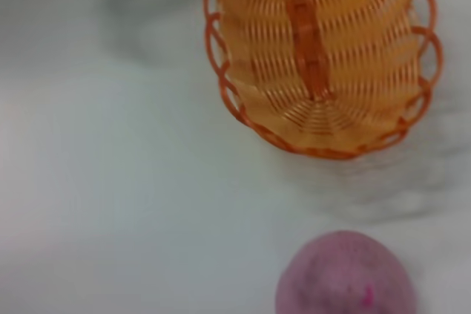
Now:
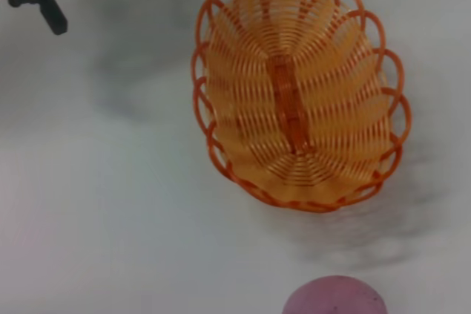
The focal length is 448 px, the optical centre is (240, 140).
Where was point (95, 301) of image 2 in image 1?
[102, 245]
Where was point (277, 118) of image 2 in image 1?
[295, 62]
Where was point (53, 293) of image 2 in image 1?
[59, 237]
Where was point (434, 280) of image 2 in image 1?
[458, 235]
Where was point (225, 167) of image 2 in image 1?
[238, 110]
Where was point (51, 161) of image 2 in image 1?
[57, 103]
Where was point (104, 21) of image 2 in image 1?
out of view
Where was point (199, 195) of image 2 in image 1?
[211, 142]
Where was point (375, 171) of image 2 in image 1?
[400, 118]
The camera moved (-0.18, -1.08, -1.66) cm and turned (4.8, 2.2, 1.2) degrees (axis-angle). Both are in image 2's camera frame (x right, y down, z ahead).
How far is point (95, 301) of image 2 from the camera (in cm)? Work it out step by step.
In image 1: (102, 245)
Lens distortion: small
Without the rotation = (102, 245) rotated by (-4.8, -2.2, -1.2) degrees = (82, 290)
Shift in x = 82 - 95 = -13 px
Pixels from centre = 82 - 240 = -158 px
Depth = (focal length * move right - pixels from centre * move ahead) / shift = (448 * (-0.18) - (-158) * (-1.66)) / (-13) = (-80.64 - 262.28) / (-13) = -342.92 / (-13) = 26.4 cm
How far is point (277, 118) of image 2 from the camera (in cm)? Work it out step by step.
In image 1: (295, 62)
Lens distortion: small
Without the rotation = (295, 62) rotated by (-4.8, -2.2, -1.2) degrees = (276, 99)
Shift in y = 99 - 118 = -19 px
Pixels from centre = 99 - 140 = -41 px
Depth = (focal length * move down - pixels from centre * move ahead) / shift = (448 * (-1.08) - (-41) * (-1.66)) / (-19) = (-483.84 - 68.06) / (-19) = -551.9 / (-19) = 29.0 cm
